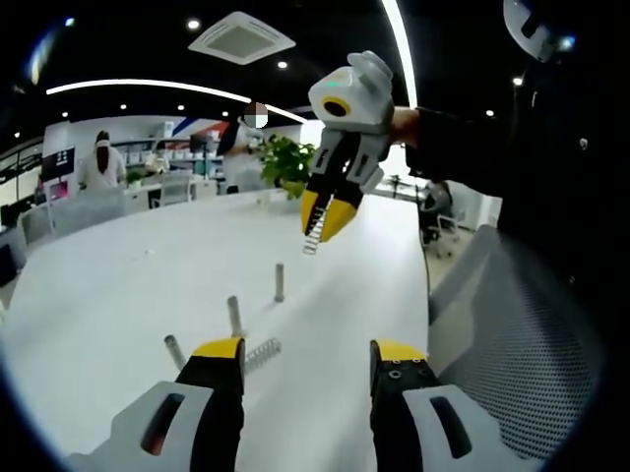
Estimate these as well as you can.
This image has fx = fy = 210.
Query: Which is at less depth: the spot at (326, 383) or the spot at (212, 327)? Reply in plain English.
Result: Of the spot at (326, 383) and the spot at (212, 327), the lower depth value goes to the spot at (326, 383).
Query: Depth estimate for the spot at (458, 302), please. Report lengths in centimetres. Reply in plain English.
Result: The spot at (458, 302) appears at a camera distance of 25.4cm.
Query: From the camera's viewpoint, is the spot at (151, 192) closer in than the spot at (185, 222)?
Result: no
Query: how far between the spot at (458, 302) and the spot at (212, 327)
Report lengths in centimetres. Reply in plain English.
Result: The spot at (212, 327) lies at a distance from the spot at (458, 302) of about 35.1cm.
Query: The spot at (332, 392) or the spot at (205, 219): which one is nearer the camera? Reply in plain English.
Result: Looking at the spot at (332, 392) and the spot at (205, 219), what sits nearer the lens is the spot at (332, 392).
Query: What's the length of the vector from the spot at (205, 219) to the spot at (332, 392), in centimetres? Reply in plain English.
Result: A straight line from the spot at (205, 219) to the spot at (332, 392) would be 71.5cm long.
